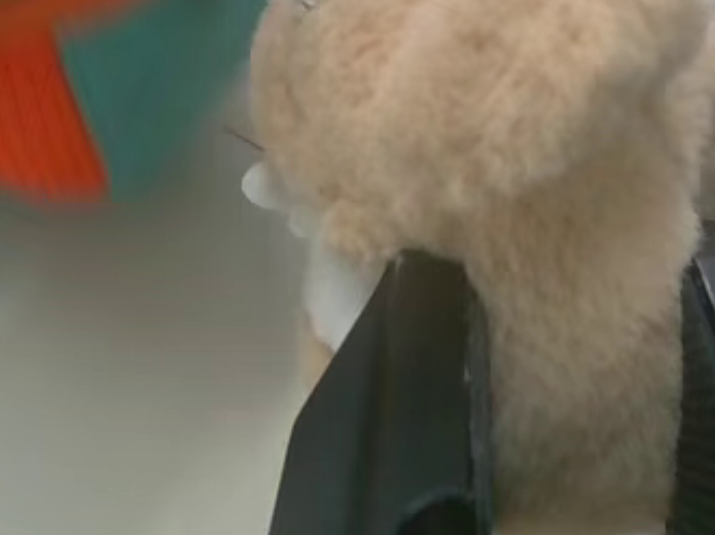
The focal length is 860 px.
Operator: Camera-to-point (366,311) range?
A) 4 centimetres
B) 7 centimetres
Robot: B)
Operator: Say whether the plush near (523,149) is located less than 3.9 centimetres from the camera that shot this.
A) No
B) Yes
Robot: A)
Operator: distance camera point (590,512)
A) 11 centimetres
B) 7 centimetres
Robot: B)
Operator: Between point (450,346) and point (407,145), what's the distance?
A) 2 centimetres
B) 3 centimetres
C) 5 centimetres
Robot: A)
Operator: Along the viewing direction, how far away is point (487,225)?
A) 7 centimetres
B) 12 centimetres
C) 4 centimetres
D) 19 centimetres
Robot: A)
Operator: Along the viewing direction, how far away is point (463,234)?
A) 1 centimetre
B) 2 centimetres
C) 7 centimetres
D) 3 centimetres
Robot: C)
